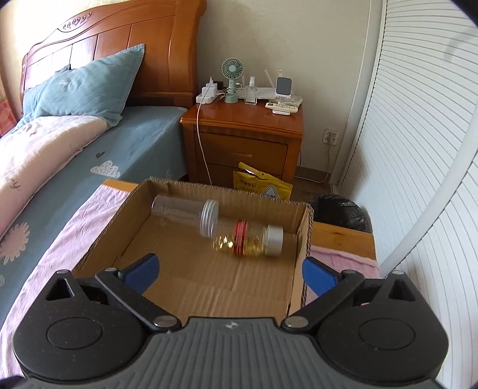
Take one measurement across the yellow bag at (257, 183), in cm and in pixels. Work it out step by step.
True span: about 25.2 cm
Edge pixels: (233, 173), (289, 198)
Apparent span = sqrt((289 - 233)^2 + (198 - 173)^2) = 61 px
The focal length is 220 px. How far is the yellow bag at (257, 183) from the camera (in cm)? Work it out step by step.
Distance from the camera = focal length * true span / apparent span = 220 * 25.2 / 61 = 90.9 cm
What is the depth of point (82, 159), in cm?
65.7
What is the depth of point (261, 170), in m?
0.907
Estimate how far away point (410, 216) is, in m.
0.481
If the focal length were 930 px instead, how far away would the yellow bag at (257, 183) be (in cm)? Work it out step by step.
Distance from the camera = focal length * true span / apparent span = 930 * 25.2 / 61 = 384.2 cm
